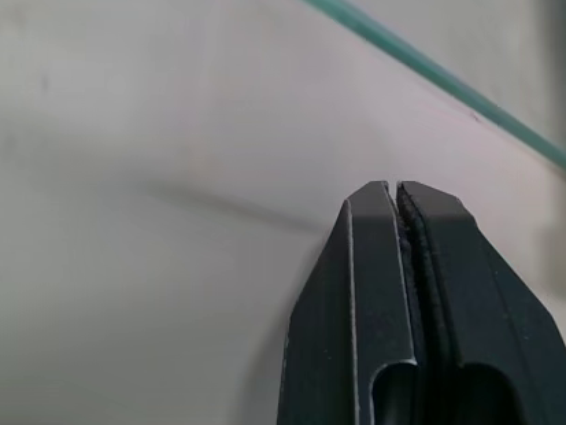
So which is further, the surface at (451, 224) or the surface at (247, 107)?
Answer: the surface at (247, 107)
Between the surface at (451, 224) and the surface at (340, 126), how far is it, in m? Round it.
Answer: 0.05 m
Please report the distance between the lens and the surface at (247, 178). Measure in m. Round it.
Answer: 0.11 m
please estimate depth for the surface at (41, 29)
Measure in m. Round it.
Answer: 0.09 m
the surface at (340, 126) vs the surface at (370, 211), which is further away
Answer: the surface at (340, 126)
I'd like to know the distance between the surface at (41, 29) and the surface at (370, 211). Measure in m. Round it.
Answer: 0.06 m
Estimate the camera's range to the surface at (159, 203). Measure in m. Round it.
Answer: 0.09 m
